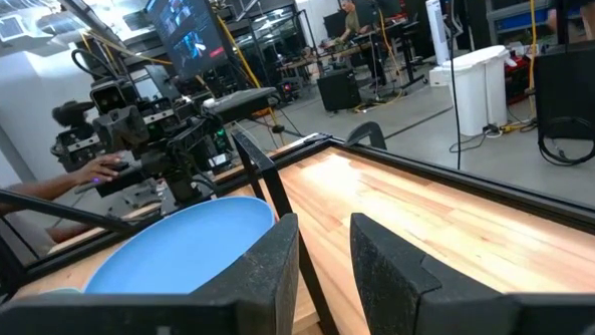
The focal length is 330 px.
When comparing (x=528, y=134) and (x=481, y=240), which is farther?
(x=528, y=134)

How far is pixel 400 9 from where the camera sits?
393.3cm

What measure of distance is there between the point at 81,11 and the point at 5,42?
4.278ft

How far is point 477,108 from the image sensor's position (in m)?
2.48

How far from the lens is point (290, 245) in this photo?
8.1cm

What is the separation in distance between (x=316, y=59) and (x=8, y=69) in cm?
408.2

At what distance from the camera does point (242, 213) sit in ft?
1.28

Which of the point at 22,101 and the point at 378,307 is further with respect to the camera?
the point at 22,101

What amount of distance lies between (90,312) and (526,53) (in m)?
3.48

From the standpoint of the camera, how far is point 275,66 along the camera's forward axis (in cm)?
470.1

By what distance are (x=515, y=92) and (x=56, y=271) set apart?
3175 mm

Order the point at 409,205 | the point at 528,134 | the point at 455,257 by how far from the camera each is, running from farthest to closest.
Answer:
the point at 528,134 > the point at 409,205 > the point at 455,257

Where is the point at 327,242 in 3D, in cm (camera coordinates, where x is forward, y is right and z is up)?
(44.3, 4.1, -10.2)

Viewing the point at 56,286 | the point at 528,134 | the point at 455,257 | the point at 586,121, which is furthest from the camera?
the point at 528,134

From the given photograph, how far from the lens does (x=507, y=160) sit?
1.98 meters

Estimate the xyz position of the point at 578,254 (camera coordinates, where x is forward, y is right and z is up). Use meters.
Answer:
(0.297, 0.260, -0.080)

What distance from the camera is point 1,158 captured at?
14.030 feet

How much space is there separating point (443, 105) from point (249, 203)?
3321 millimetres

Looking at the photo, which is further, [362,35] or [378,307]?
[362,35]

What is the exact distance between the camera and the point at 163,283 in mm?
334

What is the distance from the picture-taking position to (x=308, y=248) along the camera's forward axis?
444 millimetres

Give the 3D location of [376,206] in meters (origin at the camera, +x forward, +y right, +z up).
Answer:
(0.488, 0.119, -0.058)

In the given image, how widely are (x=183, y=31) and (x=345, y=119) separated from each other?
2.52 metres
